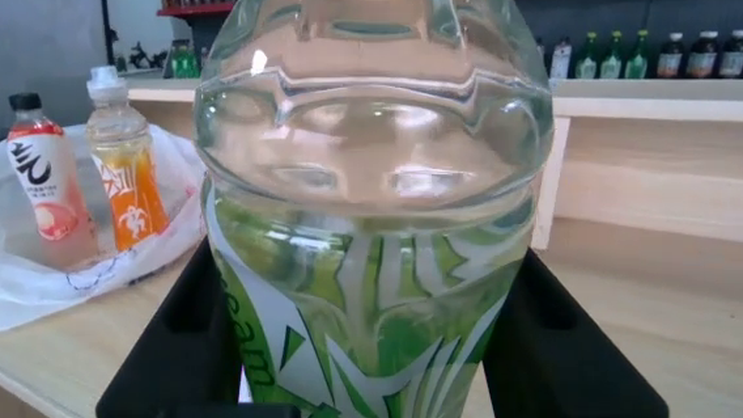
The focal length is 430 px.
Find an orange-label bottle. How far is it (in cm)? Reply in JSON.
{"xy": [127, 168], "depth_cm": 48.3}
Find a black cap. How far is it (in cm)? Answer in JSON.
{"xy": [26, 101], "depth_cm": 49.3}
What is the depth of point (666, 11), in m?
1.49
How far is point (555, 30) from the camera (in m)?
1.65
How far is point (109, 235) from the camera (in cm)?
57.9
